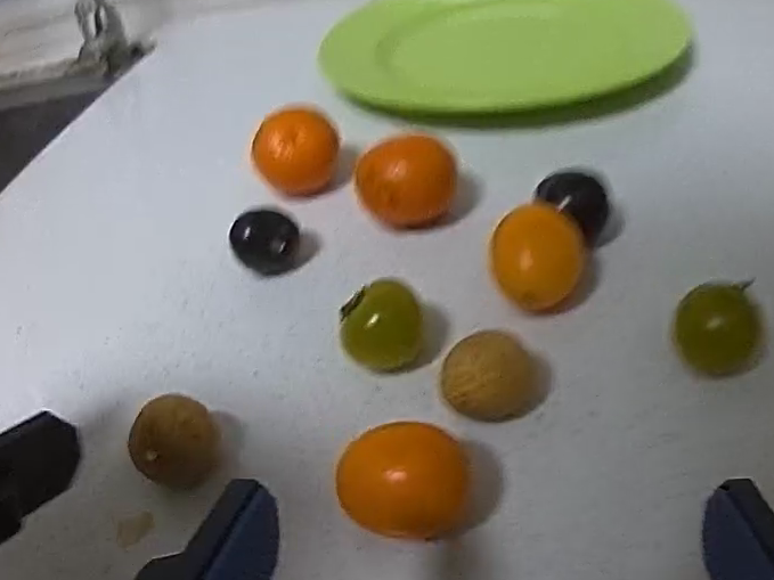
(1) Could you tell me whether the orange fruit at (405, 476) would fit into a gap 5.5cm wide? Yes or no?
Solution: yes
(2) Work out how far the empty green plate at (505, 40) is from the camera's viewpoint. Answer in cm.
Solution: 40.4cm
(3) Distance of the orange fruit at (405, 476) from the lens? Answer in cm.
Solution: 16.3cm
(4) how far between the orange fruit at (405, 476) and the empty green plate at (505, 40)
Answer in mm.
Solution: 313mm
